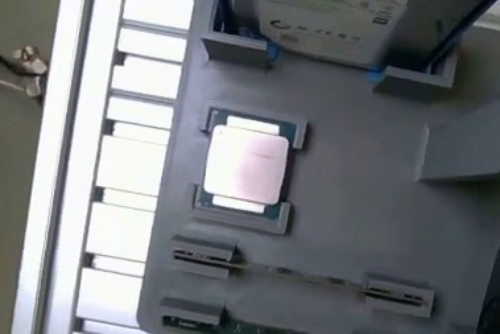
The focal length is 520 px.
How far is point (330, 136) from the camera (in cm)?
29.5
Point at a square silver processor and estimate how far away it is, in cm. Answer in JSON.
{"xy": [247, 159], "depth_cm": 28.2}
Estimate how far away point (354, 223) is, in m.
0.298
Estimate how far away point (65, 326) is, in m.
0.312
